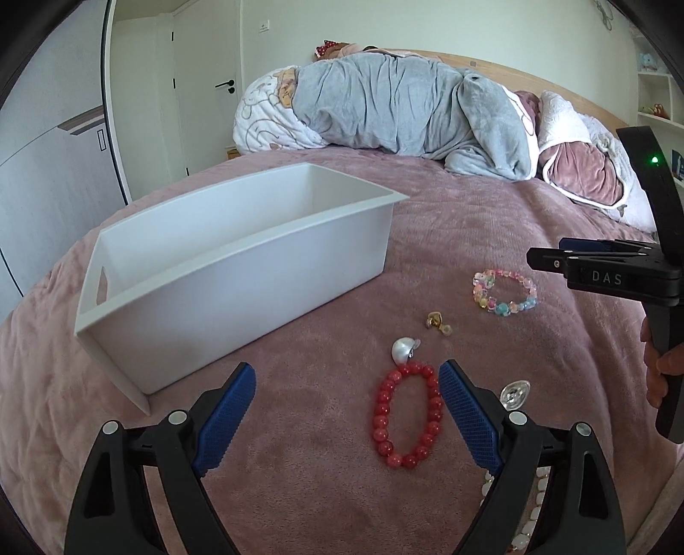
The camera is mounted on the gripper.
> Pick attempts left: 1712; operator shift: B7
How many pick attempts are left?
1712 pick attempts
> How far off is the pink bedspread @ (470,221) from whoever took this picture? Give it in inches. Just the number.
14.6
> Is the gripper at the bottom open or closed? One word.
Open
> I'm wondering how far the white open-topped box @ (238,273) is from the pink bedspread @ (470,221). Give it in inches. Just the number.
14.0
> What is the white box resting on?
a pink bedspread
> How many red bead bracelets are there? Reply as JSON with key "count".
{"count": 1}
